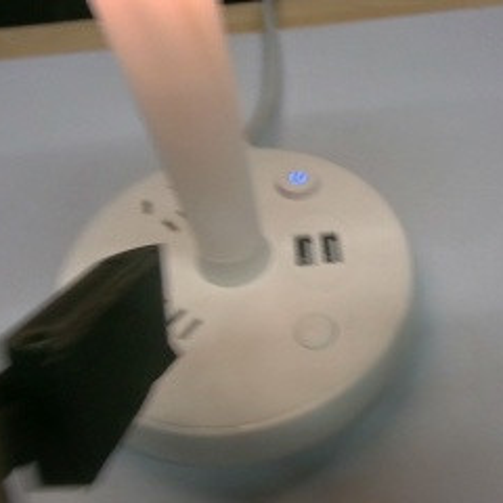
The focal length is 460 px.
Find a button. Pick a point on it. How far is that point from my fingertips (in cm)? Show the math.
Where the fingertips would meet: at (359, 282), depth: about 11.4 cm
Button: at (315, 327), depth: about 13.3 cm
Ahead = object depth - fingertip depth = 13.3 - 11.4 = 1.9 cm
Right of the fingertips: about -1.1 cm
Down from the fingertips: about 1.5 cm
Total distance = sqrt(ahead^2 + right^2 + down^2) = sqrt(1.9^2 + (-1.1)^2 + 1.5^2) = 2.7 cm
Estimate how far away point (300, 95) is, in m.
0.261
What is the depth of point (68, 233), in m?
0.201
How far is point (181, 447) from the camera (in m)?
0.120
